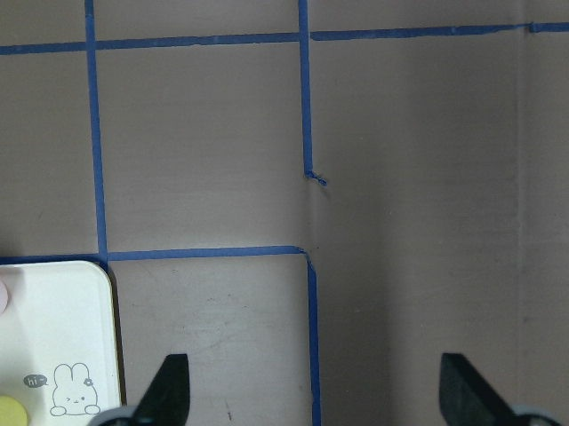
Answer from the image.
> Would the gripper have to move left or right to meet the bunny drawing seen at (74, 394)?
Left
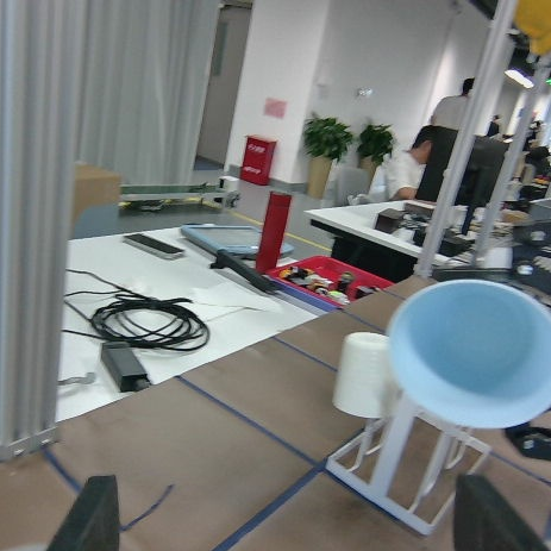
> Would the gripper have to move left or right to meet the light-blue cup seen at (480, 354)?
Right
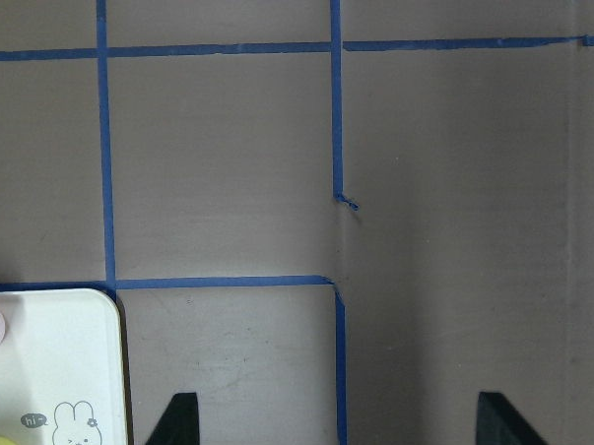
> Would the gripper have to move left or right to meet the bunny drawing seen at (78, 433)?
Left
